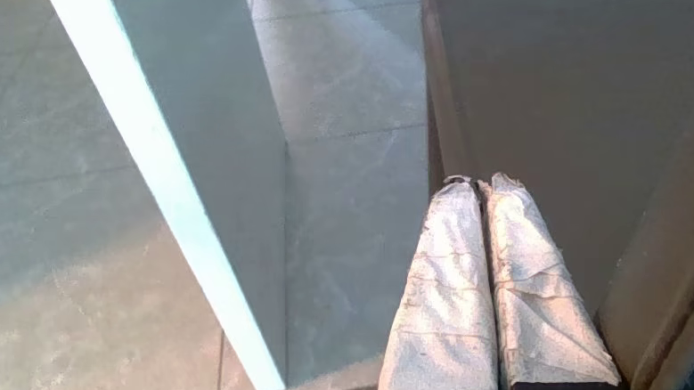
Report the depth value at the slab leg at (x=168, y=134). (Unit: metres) ~0.540 metres
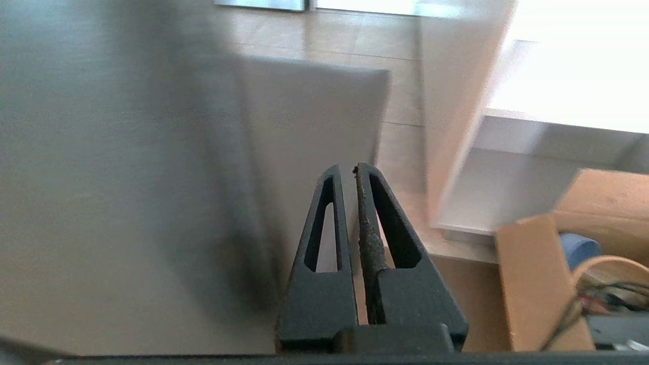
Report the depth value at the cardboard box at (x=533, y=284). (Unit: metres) ~0.634 metres
